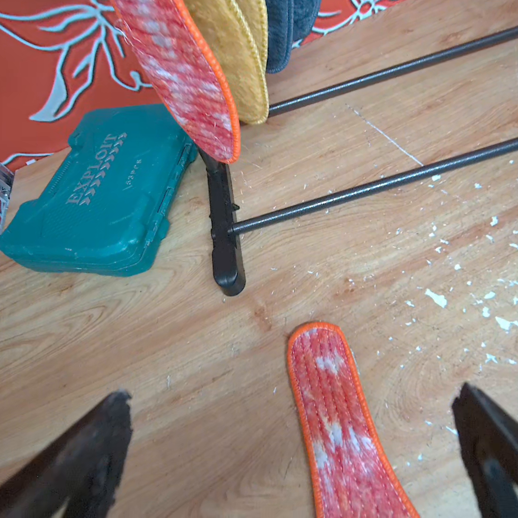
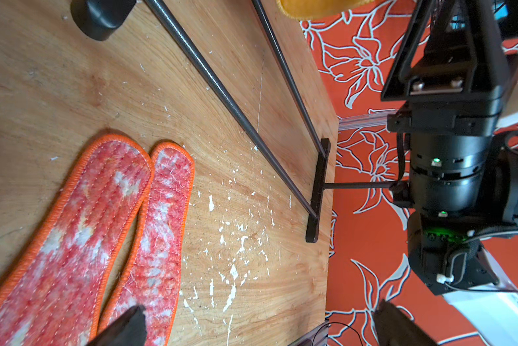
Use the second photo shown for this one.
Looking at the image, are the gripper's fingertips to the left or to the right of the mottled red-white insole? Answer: Right.
